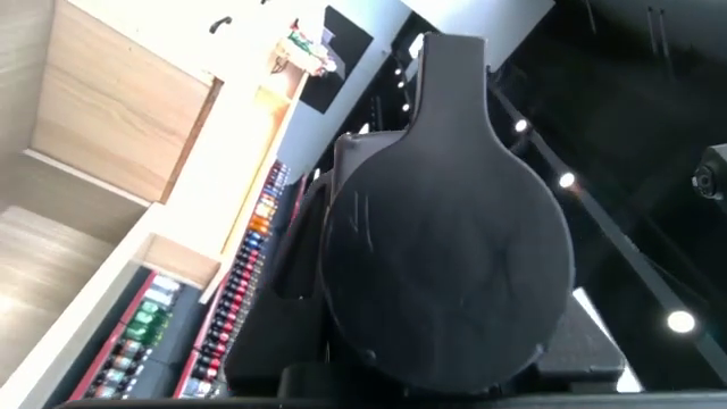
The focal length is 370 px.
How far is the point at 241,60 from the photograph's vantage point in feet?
2.256
